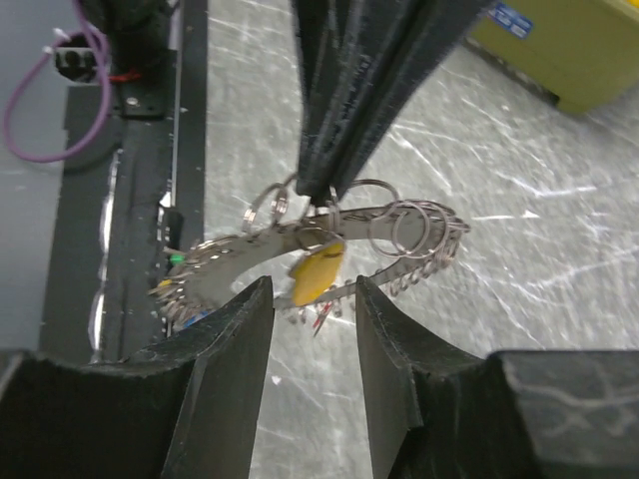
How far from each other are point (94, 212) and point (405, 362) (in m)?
0.453

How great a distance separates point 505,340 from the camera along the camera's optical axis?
17.68 inches

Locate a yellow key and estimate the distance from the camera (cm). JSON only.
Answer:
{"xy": [319, 274], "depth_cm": 16.4}

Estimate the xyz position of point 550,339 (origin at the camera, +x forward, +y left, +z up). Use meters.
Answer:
(0.457, -0.263, -0.120)

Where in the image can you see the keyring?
[400, 228]

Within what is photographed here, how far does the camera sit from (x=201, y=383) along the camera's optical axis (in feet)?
0.221

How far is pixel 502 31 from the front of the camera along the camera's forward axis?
55.8 centimetres

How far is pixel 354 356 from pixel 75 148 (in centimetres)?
37.7

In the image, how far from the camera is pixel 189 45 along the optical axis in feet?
1.795

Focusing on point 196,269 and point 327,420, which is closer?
point 196,269

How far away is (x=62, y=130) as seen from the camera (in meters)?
0.461

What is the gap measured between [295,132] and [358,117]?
423 mm

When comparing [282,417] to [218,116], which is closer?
[282,417]

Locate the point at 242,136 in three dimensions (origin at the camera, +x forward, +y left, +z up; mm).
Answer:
(499, 108, 129)

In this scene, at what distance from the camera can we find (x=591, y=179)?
1.834 ft

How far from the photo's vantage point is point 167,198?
45.4cm

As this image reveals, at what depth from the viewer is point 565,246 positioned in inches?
20.01

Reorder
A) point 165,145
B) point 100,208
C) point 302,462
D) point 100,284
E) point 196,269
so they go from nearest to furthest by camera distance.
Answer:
point 196,269
point 302,462
point 100,284
point 100,208
point 165,145

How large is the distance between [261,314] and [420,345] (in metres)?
0.056
